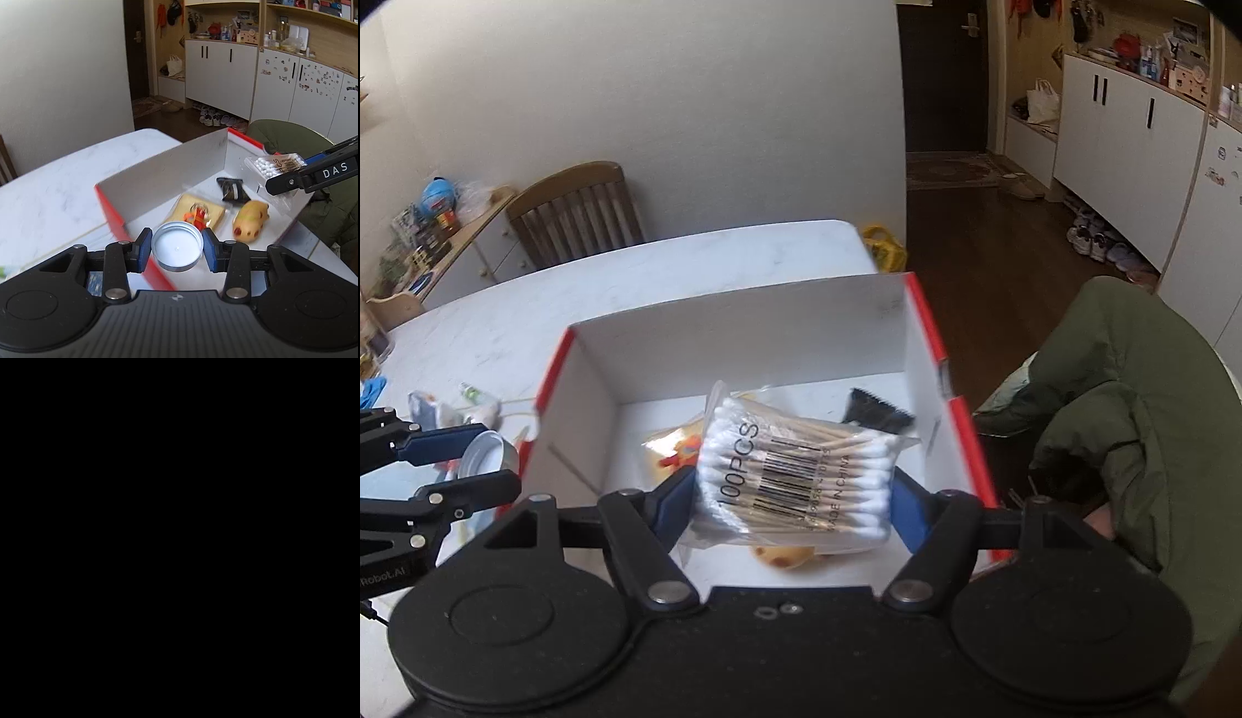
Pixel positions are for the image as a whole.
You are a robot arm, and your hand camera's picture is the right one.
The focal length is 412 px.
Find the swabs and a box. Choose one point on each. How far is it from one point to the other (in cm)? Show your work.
Swabs: pixel (802, 476), depth ≈ 13.0 cm
Box: pixel (746, 326), depth ≈ 31.7 cm
Offset across the image ≈ 8.2 cm
Depth offset = 31.7 - 13.0 = 18.7 cm
Distance = √(offset across the image² + depth offset²) = √(8.2² + 18.7²) = 20.4 cm
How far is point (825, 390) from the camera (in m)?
0.357
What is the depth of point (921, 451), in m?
0.304
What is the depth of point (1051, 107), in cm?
171.0
